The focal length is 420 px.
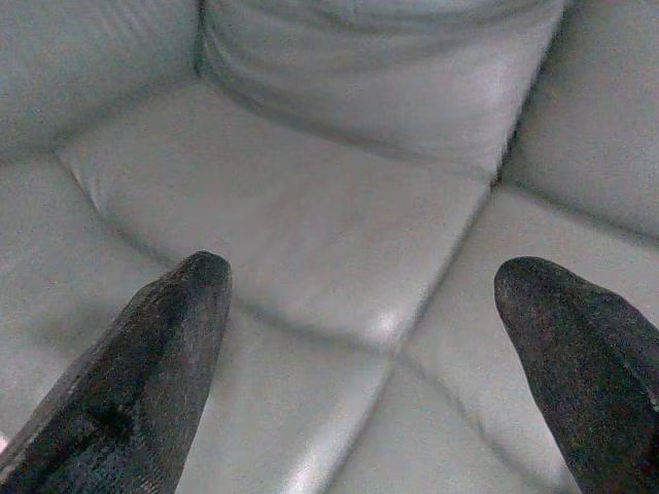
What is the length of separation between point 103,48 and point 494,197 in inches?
22.03

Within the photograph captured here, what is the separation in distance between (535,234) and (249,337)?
1.188ft

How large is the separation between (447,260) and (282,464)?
272 mm

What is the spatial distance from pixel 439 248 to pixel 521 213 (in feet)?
0.461

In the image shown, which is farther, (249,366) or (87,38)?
(87,38)

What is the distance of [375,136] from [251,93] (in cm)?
18.3

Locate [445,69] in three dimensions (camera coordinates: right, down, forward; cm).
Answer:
(13.4, -20.1, 49.5)

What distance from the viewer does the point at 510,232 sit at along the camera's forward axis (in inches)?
20.29

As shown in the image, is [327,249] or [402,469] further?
[327,249]

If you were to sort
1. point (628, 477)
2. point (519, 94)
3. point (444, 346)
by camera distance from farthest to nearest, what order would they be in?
point (519, 94) > point (444, 346) > point (628, 477)

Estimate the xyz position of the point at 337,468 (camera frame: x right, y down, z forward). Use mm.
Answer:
(5, 187, 341)

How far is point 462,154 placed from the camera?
1.777 feet

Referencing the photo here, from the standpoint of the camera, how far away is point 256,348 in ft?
1.287

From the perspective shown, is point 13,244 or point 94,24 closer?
point 13,244

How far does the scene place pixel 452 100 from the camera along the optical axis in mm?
510

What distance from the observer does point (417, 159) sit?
55.1 cm

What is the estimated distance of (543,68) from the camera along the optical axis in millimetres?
511

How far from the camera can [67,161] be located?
52.0 centimetres

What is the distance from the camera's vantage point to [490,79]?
0.499 meters

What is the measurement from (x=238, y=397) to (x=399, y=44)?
417mm

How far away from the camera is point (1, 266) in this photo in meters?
0.415

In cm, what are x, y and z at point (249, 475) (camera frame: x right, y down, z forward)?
(-6.4, 18.4, 32.5)

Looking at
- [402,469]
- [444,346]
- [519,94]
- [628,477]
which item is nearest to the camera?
[628,477]
